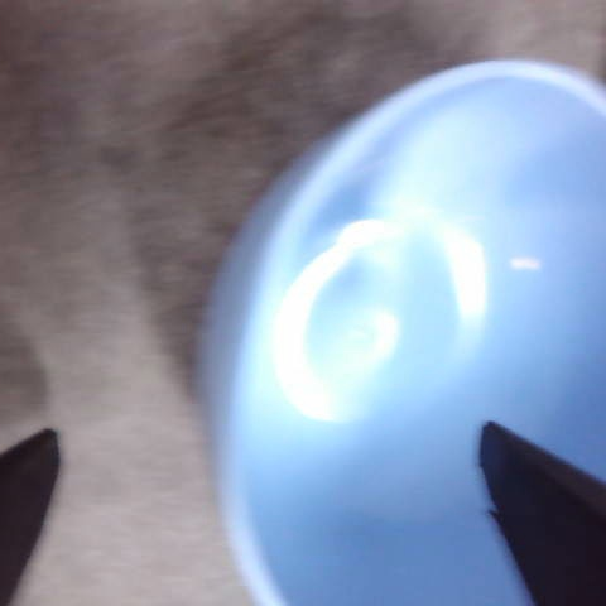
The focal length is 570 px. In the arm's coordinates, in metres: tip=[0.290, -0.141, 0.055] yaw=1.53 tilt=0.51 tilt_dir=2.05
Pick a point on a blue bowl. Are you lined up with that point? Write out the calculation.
Blue bowl: pixel (452, 270)
Spot straight below the gripper: (250, 422)
Gap right in the image: about 0.072 m
Gap up in the image: about 0.034 m
Image right, in the arm's axes = (cos(yaw), sin(yaw)) = (cos(1.53), sin(1.53)) = (0.041, 0.999)
Image up, in the arm's axes = (-sin(yaw), cos(yaw)) = (-0.999, 0.041)
Move = gap right * image right + gap up * image up = 0.072 * (0.041, 0.999) + 0.034 * (-0.999, 0.041) = (-0.031, 0.073) m
New position = tip + move = (0.290, -0.141) + (-0.031, 0.073) = (0.259, -0.068) m
Length of the move = sqrt((-0.031)^2 + 0.073^2) = 0.079 m
Lined up (within 0.02 m)? 0.079 >= 0.02, so no
